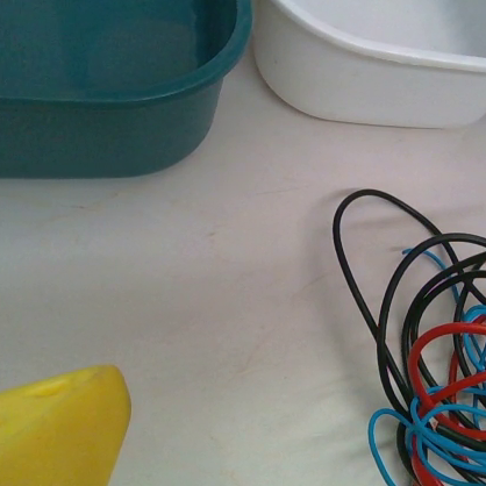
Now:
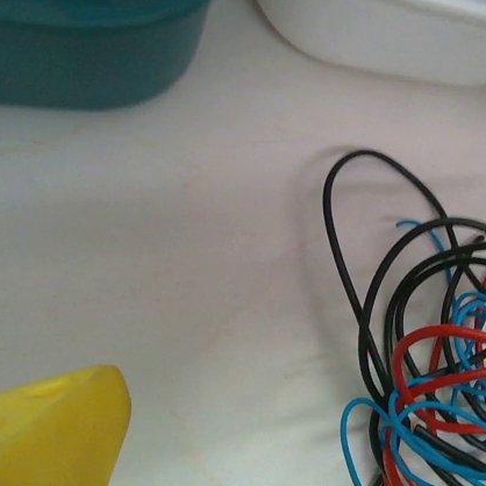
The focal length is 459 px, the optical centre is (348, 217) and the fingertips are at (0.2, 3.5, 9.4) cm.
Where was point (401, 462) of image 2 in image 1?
[431, 468]
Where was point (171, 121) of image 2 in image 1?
[194, 181]
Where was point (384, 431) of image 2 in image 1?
[410, 439]
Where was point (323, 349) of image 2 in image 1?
[347, 371]
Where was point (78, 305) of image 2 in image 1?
[123, 345]
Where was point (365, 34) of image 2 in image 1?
[356, 91]
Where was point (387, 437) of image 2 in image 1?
[413, 444]
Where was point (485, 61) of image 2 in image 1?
[466, 103]
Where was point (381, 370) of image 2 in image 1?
[401, 383]
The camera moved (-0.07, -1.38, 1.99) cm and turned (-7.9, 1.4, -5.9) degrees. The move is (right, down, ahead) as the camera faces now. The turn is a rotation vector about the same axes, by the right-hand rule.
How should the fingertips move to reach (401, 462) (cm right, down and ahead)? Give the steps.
Same point in image 1: (431, 468)
Lens distortion: small
With the camera's turn undone = (431, 468) rotated by (7.9, -1.4, 5.9) degrees = (393, 397)
Parallax in y = 397 - 462 = -65 px
Pixels from centre = 397 - 217 = 180 px
Depth = (focal length · move down - pixels from centre · move ahead) / parallax = (459 · (-1.38) - 180 · 1.99) / (-65) = (-633.42 - 358.2) / (-65) = -991.62 / (-65) = 15.3 cm
Right of the camera = (x - centre x) · depth / focal length = (401 - 348) · 15.3 / 459 = 1.8 cm
Down from the camera = (y - centre y) · depth / focal length = (462 - 217) · 15.3 / 459 = 8.2 cm
Offset = (right, down, depth) - fingertips = (1.8, 8.2, 15.3) - (0.2, 3.5, 9.4) = (1.6, 4.7, 5.9) cm
Between the fingers? no
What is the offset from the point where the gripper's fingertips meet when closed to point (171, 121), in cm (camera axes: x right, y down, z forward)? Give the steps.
Same point in image 1: (194, 181)
Lens distortion: small
With the camera's turn undone = (194, 181) rotated by (7.9, -1.4, 5.9) degrees = (186, 99)
Parallax in y = 99 - 121 = -22 px
Pixels from centre = 99 - 217 = -118 px
Depth = (focal length · move down - pixels from centre · move ahead) / parallax = (459 · (-1.38) - (-118) · 1.99) / (-22) = (-633.42 - (-234.82)) / (-22) = -398.6 / (-22) = 18.1 cm
Right of the camera = (x - centre x) · depth / focal length = (171 - 348) · 18.1 / 459 = -7.0 cm
Down from the camera = (y - centre y) · depth / focal length = (121 - 217) · 18.1 / 459 = -3.8 cm
Offset = (right, down, depth) - fingertips = (-7.0, -3.8, 18.1) - (0.2, 3.5, 9.4) = (-7.2, -7.3, 8.7) cm
Between the fingers? no
